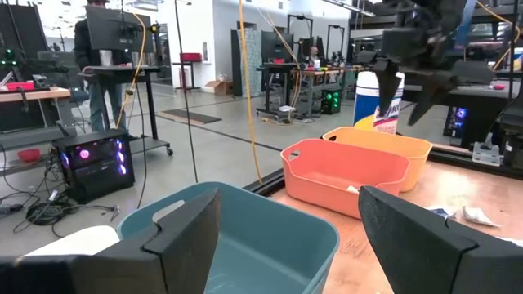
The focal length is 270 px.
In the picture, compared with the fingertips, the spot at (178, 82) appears higher.
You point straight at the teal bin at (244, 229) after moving 36 mm left and 160 mm down.
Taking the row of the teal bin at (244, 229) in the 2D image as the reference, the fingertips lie above it.
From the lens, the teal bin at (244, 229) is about 346 mm away.
